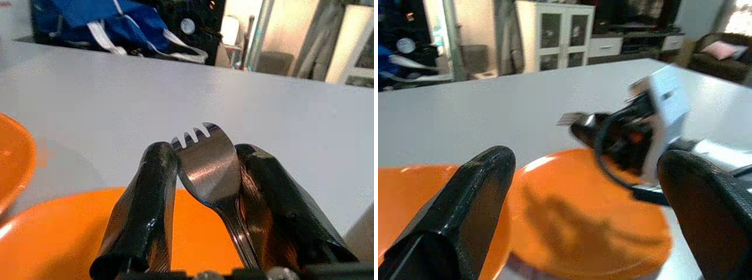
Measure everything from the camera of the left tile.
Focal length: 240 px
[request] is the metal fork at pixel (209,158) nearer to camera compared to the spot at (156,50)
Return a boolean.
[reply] true
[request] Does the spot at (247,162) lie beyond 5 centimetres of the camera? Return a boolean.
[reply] true
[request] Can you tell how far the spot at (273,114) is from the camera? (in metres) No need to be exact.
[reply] approx. 0.38 metres
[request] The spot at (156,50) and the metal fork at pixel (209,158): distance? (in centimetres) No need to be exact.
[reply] approx. 66 centimetres
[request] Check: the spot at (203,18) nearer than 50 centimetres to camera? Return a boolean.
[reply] false
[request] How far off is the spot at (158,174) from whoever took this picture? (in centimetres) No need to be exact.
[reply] approx. 8 centimetres
